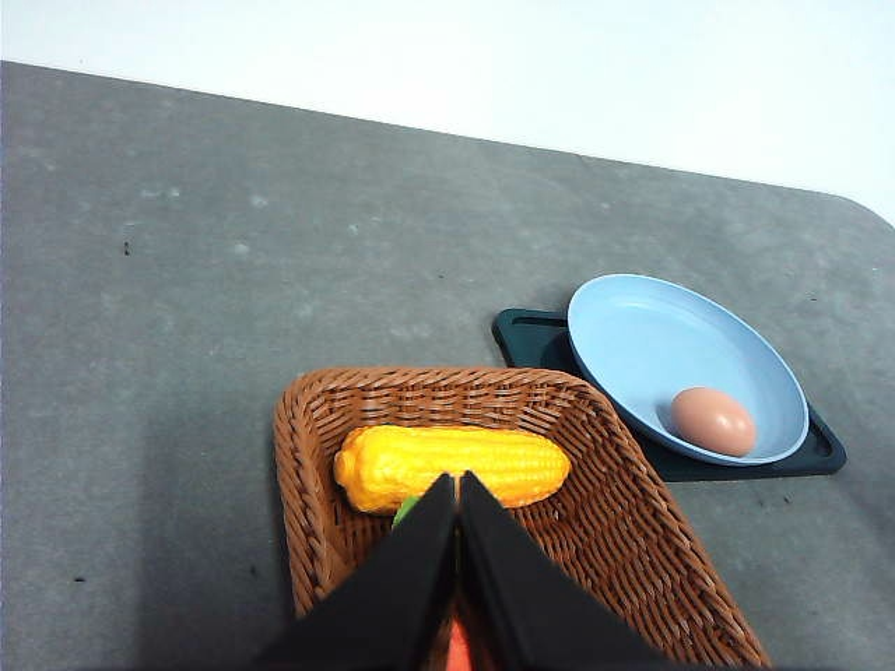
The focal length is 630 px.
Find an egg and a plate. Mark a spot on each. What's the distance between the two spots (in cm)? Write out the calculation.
Egg: pixel (709, 418), depth: about 45.8 cm
Plate: pixel (650, 338), depth: about 56.7 cm
Gap in the image plane: about 5.7 cm
Depth gap = 56.7 - 45.8 = 10.9 cm
Total distance = sqrt(gap in the image plane^2 + depth gap^2) = sqrt(5.7^2 + 10.9^2) = 12.3 cm
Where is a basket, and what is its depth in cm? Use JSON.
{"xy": [613, 530], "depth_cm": 35.1}
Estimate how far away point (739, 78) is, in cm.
86.8
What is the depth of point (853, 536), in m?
0.462
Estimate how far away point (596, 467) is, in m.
0.373
